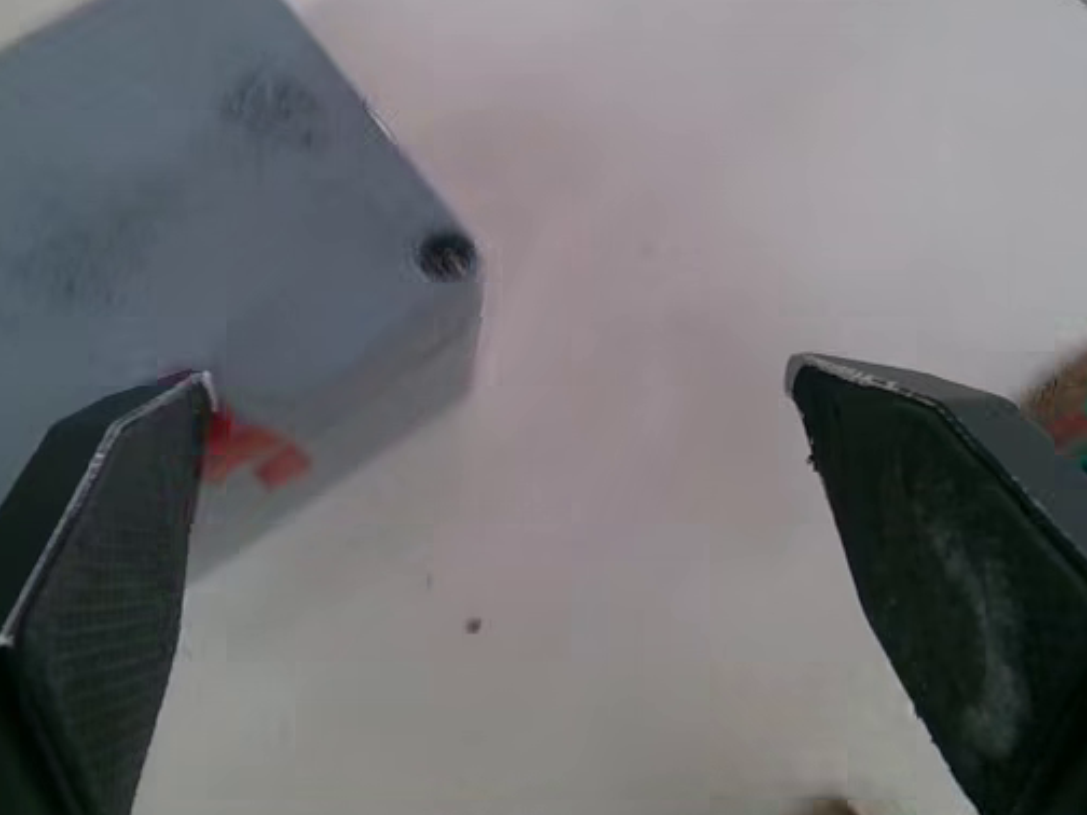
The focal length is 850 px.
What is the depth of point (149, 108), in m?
0.124
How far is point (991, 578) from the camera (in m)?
0.066
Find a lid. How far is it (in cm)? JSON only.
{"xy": [111, 279], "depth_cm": 11.4}
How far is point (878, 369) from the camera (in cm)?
9.1
